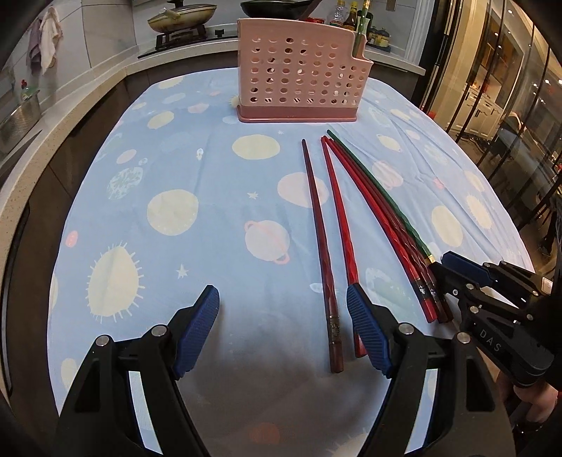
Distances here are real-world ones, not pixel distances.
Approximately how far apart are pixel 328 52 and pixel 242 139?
0.16 m

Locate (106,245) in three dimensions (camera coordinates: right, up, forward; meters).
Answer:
(-0.159, -0.016, 0.149)

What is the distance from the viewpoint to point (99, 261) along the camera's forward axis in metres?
0.14

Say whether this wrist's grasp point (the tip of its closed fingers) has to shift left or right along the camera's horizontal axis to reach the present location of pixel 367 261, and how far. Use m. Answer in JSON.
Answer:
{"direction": "right", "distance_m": 0.069}

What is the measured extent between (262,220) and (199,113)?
221 millimetres

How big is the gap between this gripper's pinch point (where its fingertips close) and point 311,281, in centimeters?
3.0

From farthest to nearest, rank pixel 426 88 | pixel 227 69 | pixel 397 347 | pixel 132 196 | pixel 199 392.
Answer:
1. pixel 426 88
2. pixel 227 69
3. pixel 132 196
4. pixel 199 392
5. pixel 397 347

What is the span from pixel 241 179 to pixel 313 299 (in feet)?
0.42

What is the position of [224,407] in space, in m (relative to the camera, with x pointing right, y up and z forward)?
(-0.036, -0.112, 0.097)

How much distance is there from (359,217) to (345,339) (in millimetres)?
106

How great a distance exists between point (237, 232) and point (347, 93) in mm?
253

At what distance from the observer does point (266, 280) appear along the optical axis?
149 mm

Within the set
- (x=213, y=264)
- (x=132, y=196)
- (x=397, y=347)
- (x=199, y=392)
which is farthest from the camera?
(x=132, y=196)

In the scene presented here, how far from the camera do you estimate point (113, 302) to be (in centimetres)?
12.3

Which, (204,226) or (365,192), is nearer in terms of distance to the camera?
(204,226)

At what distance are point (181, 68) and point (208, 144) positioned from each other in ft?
2.01

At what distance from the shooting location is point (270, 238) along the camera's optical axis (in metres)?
0.17

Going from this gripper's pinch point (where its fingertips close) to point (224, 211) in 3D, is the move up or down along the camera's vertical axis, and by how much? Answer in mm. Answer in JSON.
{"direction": "up", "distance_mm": 49}

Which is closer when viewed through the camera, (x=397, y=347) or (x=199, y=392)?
(x=397, y=347)

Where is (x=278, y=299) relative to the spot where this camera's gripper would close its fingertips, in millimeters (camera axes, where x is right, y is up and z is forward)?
(-2, -14, 12)

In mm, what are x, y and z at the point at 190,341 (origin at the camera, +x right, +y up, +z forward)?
(-39, -48, 77)

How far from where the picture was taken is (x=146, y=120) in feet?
0.89

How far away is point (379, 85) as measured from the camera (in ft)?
1.48

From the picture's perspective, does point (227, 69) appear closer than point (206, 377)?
No

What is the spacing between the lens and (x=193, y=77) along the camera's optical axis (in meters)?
0.36

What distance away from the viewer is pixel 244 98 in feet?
0.79

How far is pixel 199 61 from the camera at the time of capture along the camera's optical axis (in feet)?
1.78
